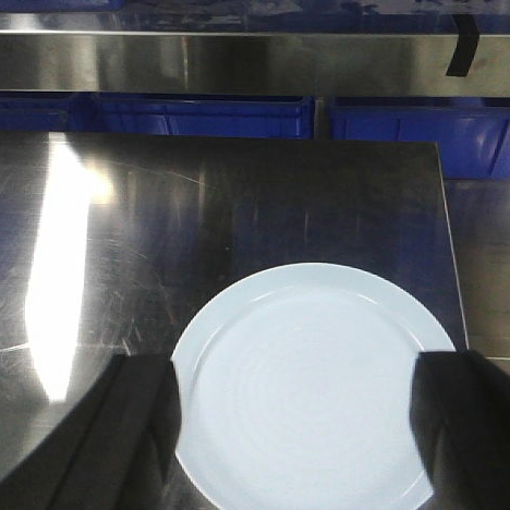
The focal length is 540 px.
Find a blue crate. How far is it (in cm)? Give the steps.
Position in the image: (238, 117)
Opposite edges: (97, 113), (310, 118)
Apparent size = sqrt((310 - 97)**2 + (118 - 113)**2) = 213 px
Actual size ~ 38.1 cm
Depth = focal length * actual size / apparent size = 540 * 38.1 / 213 = 96.6 cm
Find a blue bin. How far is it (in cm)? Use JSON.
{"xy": [39, 106], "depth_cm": 90.0}
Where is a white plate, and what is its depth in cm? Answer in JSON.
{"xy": [293, 364], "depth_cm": 35.6}
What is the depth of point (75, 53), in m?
0.480
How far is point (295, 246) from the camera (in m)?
0.432
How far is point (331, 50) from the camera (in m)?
0.458
